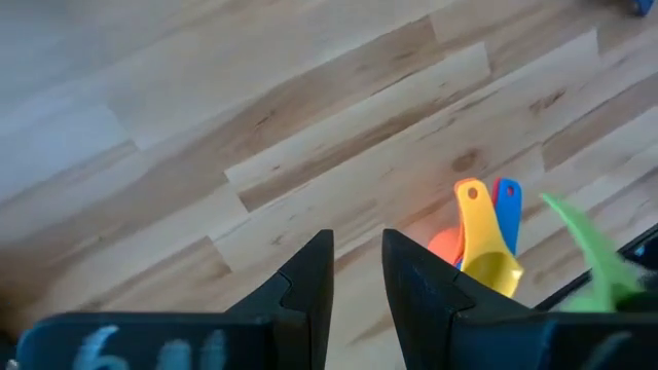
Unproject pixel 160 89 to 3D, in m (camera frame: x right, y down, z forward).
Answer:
(-0.132, -0.076, 0.257)

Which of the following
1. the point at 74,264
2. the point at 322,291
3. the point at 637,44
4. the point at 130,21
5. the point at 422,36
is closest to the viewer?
the point at 322,291

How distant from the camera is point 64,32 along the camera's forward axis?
0.754 ft

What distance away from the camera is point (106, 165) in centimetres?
25.9

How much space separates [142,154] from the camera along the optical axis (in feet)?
0.867

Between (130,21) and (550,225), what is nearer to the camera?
(130,21)

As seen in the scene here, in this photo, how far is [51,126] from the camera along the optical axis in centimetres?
24.2

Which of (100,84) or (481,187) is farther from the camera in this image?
(481,187)

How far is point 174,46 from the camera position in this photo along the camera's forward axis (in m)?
0.252

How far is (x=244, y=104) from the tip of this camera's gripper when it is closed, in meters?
0.207

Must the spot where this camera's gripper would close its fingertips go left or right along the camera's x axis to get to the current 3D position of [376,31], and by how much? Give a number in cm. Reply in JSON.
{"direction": "right", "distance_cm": 3.0}

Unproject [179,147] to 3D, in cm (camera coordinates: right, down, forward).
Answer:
(-12.4, -3.3, 27.1)

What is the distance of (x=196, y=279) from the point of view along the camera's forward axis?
30.4cm

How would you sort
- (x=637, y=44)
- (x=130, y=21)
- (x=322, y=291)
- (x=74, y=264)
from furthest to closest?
(x=637, y=44) > (x=74, y=264) > (x=130, y=21) > (x=322, y=291)

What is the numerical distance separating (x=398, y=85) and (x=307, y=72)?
0.088 m

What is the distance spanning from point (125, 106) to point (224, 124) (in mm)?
73

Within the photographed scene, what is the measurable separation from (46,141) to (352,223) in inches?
10.20

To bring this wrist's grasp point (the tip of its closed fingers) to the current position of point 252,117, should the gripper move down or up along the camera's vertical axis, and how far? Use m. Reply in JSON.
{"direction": "up", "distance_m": 0.079}

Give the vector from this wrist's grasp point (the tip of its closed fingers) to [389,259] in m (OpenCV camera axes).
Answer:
(0.006, 0.001, -0.015)

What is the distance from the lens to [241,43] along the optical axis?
265 millimetres

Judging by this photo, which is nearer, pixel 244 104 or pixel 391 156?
pixel 244 104

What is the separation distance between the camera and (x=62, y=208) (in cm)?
25.7

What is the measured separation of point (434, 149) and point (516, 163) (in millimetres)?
114

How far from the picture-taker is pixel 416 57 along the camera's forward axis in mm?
312

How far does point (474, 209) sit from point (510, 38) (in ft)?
0.599

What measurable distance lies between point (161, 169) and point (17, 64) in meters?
0.113

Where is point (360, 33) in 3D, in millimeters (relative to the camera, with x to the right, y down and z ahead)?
(25, -136, 291)
